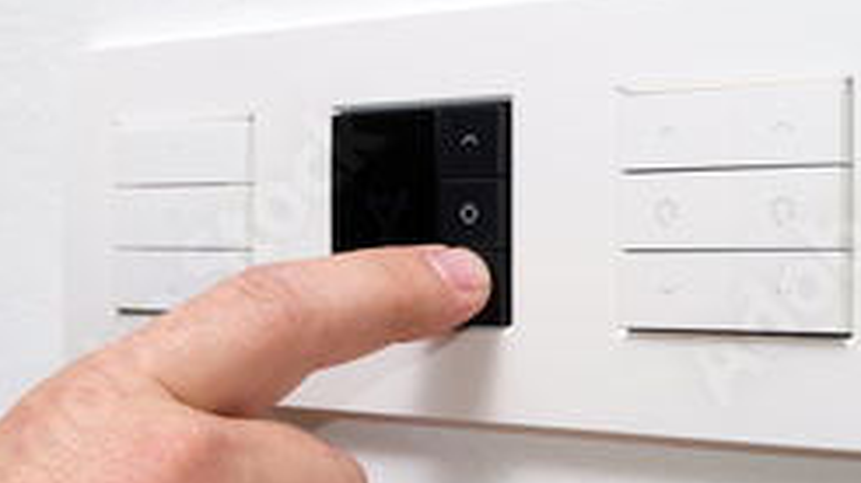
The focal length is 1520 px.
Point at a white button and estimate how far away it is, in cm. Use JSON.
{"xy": [736, 127], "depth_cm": 28.0}
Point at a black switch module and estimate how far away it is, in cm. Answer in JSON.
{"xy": [428, 183], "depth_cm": 31.8}
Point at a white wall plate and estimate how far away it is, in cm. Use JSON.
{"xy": [586, 204], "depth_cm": 29.7}
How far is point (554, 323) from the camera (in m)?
0.302
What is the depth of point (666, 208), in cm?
28.8
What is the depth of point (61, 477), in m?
0.294
